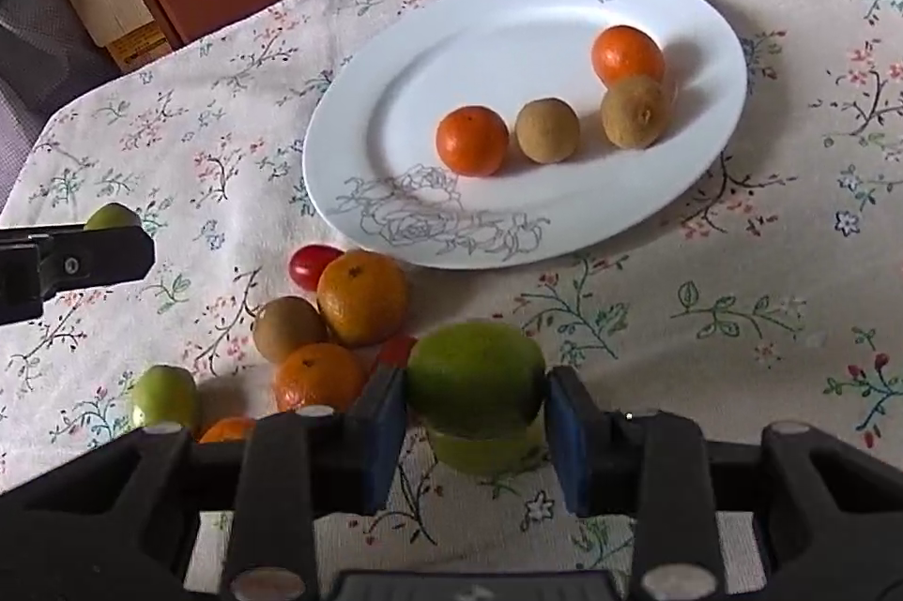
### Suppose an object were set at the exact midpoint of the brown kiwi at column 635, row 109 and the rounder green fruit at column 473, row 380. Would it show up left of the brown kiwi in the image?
yes

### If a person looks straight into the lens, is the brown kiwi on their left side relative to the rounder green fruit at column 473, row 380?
yes

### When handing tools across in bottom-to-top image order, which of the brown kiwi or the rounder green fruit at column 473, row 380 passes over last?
the brown kiwi

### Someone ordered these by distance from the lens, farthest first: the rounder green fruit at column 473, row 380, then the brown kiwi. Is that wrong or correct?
wrong

